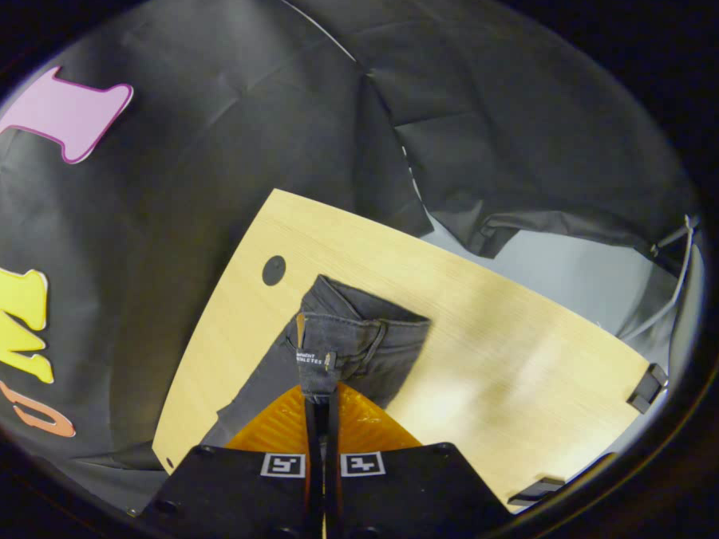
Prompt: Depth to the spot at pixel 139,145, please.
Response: 23.7 cm.

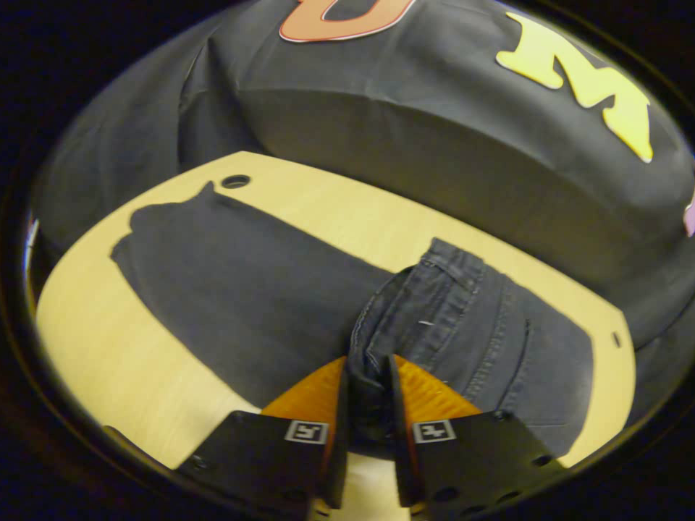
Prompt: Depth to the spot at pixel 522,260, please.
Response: 34.2 cm.

